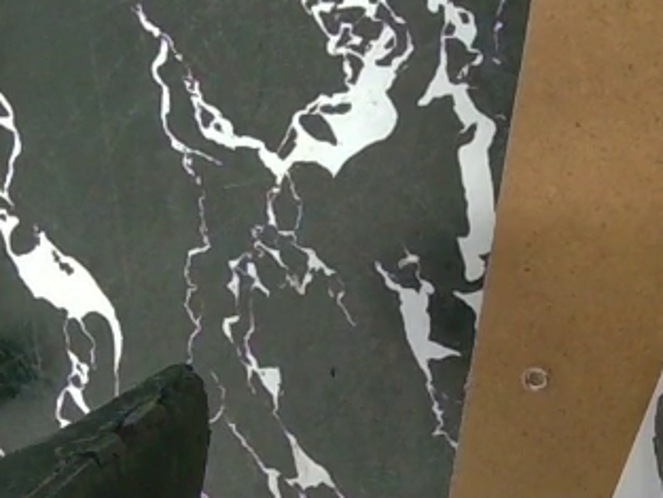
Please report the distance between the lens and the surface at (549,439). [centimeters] 16.2 cm.
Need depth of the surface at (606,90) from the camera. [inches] 5.7 in.
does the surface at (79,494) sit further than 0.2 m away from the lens No.
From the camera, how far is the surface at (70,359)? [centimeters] 21.5 cm.
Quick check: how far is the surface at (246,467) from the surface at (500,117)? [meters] 0.093 m.
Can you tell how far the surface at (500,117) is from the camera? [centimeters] 15.5 cm.
